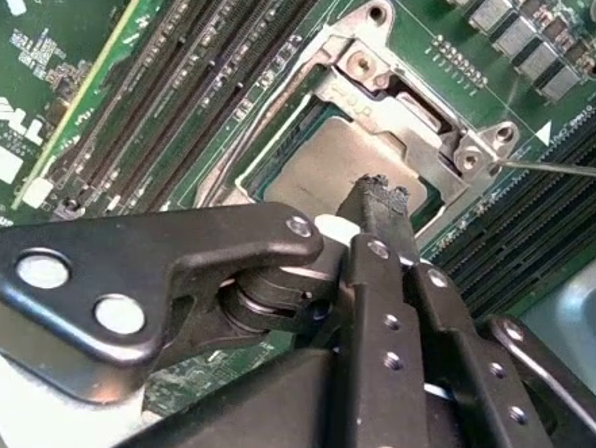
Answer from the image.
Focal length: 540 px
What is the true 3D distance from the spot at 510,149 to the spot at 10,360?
Roughly 153 mm.

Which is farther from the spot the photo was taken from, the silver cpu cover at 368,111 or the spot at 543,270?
Farther: the spot at 543,270

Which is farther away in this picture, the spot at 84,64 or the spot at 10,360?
The spot at 84,64 sits farther back.

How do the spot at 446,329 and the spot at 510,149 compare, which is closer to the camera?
The spot at 446,329 is in front.

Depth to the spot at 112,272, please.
The camera is 77 mm from the spot at 112,272.

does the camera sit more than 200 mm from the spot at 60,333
no

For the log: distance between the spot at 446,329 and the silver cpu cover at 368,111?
81 mm or so.

